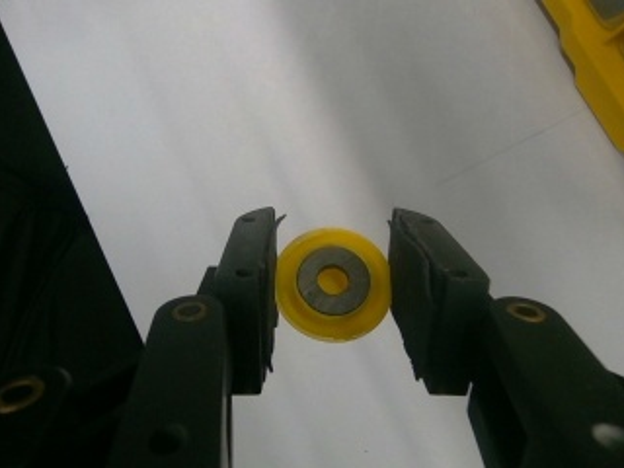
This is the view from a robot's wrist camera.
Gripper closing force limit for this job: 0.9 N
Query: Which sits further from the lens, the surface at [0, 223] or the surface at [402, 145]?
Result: The surface at [0, 223].
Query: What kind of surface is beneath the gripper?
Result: It is a plain, pale white or grey surface.
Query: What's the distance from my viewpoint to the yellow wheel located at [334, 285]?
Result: 0.095 meters.
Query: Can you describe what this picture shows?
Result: A black two-fingered gripper holds a round yellow object with a grey ring at its centre above a pale surface, with part of another yellow object in the top right corner.
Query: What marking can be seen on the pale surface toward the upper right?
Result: A thin, faint line
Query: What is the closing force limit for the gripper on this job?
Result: The gripper's closing force limit is 0.9 N.
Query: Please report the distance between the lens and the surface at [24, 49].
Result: 0.283 meters.
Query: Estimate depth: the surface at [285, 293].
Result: 0.094 meters.
